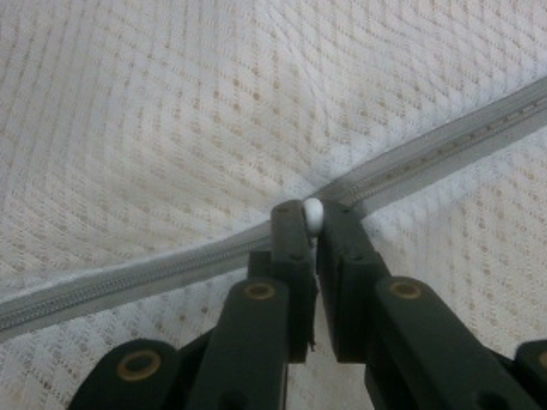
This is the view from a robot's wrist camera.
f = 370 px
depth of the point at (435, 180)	138 millimetres
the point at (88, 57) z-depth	145 millimetres
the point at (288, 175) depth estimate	135 millimetres
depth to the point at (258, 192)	137 millimetres
